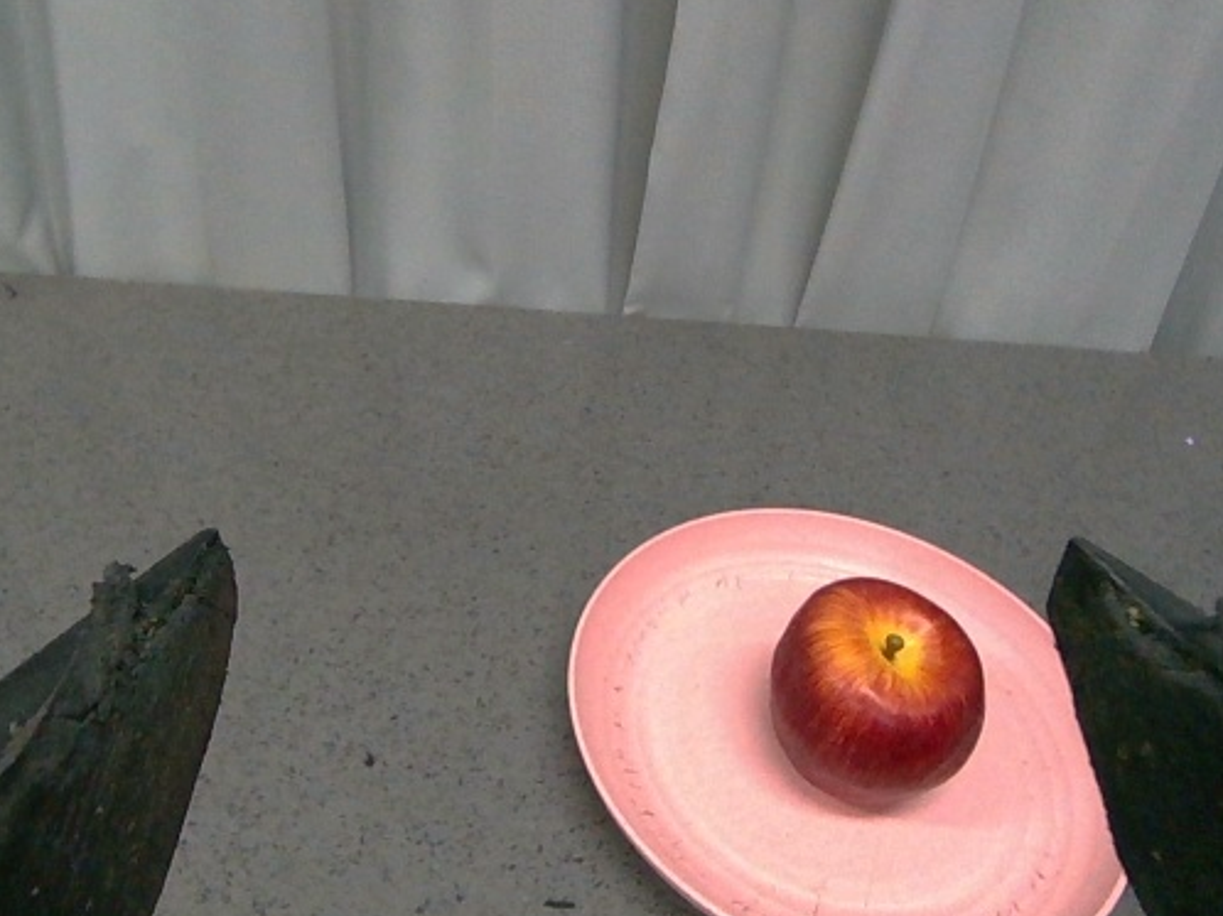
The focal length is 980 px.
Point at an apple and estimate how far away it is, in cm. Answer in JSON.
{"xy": [875, 674], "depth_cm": 35.9}
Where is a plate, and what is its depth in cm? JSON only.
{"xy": [995, 870], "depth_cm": 36.7}
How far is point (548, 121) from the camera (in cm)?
64.7
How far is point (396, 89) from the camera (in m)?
0.65
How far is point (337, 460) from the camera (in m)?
0.56
